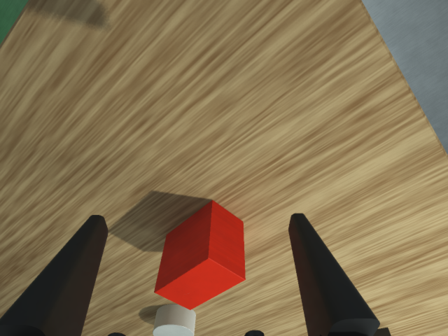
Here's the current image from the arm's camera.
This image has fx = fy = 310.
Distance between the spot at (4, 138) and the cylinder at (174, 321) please 29.7 cm.
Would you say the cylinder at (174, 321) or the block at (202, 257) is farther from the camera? The cylinder.
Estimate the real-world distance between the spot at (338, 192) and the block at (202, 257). 14.3 cm.
